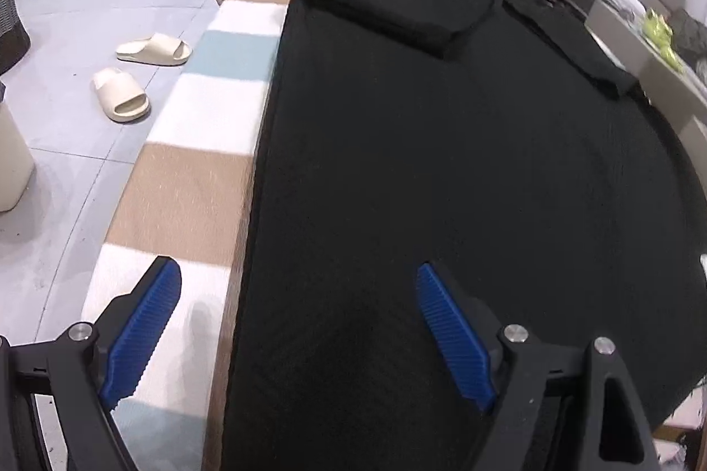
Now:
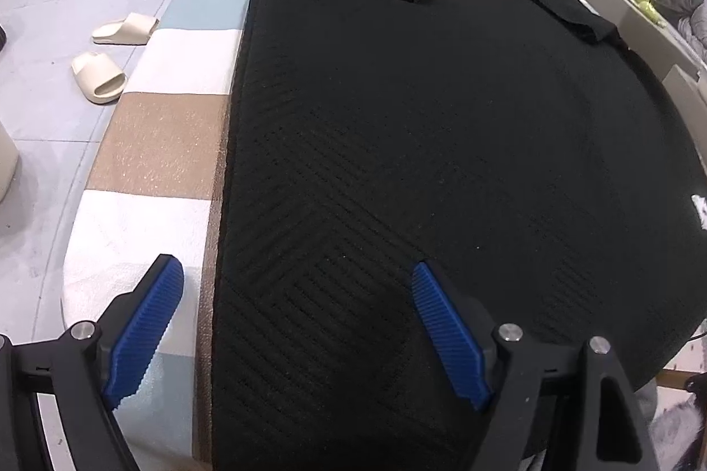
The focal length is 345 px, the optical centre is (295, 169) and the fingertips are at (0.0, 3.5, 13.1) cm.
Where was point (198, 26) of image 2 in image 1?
[226, 73]
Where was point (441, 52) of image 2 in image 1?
[466, 114]
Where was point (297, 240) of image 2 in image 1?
[314, 305]
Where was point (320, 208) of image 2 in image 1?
[338, 273]
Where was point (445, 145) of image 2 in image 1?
[463, 212]
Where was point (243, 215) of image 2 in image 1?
[265, 276]
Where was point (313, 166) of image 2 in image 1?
[334, 231]
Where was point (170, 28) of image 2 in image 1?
[198, 73]
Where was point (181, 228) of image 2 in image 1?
[201, 285]
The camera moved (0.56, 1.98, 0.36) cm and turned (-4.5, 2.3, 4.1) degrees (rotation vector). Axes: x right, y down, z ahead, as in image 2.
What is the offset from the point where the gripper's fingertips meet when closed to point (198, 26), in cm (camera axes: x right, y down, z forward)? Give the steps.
Same point in image 1: (226, 73)
Lens distortion: too large to triangulate
Depth by eye ≈ 25.1 cm
Right of the camera ≈ -7.7 cm
Down from the camera ≈ -11.4 cm
Offset = (right, down, depth) - fingertips = (-7.7, -11.4, 25.1) - (0.0, 3.5, 13.1) = (-7.7, -14.9, 12.0) cm
Is that point where the fingertips would close? no
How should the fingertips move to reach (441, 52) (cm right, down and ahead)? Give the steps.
Same point in image 1: (466, 114)
Lens distortion: too large to triangulate
Depth by eye ≈ 23.0 cm
Right of the camera ≈ 10.9 cm
Down from the camera ≈ -8.7 cm
Offset = (right, down, depth) - fingertips = (10.9, -8.7, 23.0) - (0.0, 3.5, 13.1) = (10.9, -12.2, 9.9) cm
Is that point where the fingertips would close? no
